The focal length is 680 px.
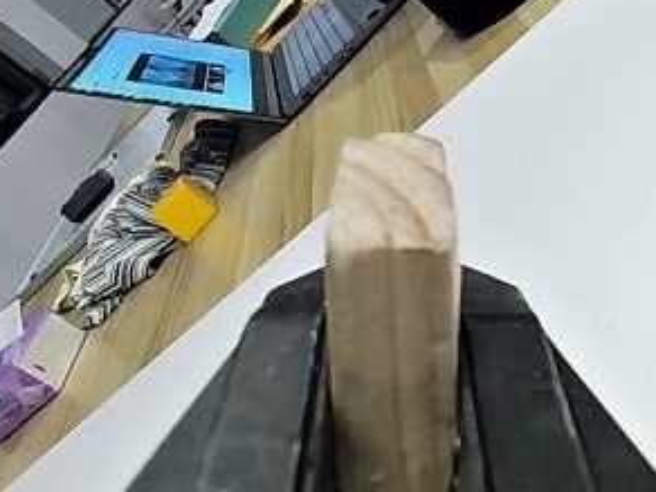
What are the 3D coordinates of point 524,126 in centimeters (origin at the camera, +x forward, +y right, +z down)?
(35.8, 10.5, -6.4)

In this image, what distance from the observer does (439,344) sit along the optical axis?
64 mm

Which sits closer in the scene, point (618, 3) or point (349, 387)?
point (349, 387)

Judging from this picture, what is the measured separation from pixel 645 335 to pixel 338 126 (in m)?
0.459

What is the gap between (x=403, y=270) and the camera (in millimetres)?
63

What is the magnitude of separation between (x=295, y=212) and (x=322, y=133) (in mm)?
116

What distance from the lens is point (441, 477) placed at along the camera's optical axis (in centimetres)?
6.9

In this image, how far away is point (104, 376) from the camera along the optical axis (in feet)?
2.222

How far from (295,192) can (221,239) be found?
11.4cm

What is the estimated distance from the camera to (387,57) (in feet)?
2.191

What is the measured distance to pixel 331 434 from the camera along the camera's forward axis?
0.067 meters

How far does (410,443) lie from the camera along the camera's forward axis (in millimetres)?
68

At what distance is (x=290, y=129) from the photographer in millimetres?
750

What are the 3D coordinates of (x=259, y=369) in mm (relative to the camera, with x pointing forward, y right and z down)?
(69, -7, 13)

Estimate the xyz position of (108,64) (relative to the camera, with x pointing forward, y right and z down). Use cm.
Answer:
(93.8, -28.7, -24.0)

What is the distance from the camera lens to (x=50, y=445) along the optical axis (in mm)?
664

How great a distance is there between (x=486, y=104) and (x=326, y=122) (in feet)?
0.948

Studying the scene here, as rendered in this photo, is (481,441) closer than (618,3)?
Yes
